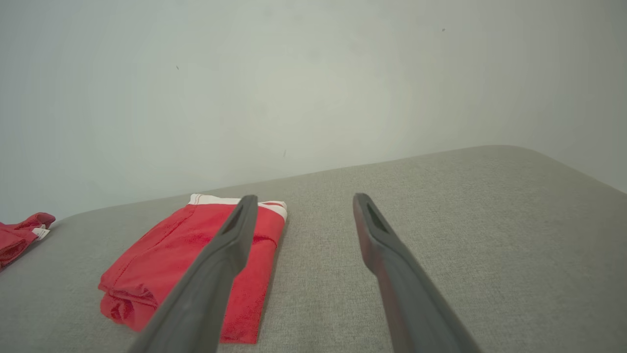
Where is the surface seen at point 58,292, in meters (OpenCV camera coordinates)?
(-0.321, 0.122, 0.278)

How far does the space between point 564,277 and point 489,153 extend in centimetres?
27.0

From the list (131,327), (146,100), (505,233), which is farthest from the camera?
(146,100)

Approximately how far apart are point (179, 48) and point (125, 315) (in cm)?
54.4

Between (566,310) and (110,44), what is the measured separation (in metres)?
0.853

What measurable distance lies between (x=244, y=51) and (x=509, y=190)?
54.5cm

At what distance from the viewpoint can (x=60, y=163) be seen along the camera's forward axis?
0.648 meters

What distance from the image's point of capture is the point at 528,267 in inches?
7.81

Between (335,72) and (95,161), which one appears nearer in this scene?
(335,72)

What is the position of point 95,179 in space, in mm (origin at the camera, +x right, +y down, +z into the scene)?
(-635, -47, 666)

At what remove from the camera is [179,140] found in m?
0.605

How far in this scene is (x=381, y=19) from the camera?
47.0cm

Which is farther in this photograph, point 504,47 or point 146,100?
point 146,100

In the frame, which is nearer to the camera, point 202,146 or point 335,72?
point 335,72

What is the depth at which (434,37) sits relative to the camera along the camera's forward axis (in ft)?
1.566

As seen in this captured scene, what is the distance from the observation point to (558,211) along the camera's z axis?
0.247 m

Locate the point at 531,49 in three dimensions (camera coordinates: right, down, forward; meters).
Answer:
(0.448, -0.303, 0.471)

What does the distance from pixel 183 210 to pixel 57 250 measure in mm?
279

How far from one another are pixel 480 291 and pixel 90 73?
0.845 meters

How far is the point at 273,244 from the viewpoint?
250 millimetres

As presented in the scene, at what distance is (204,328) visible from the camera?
0.060 meters

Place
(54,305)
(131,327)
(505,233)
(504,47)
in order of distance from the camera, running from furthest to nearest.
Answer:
(504,47) > (54,305) > (505,233) > (131,327)

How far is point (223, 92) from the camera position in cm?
54.8
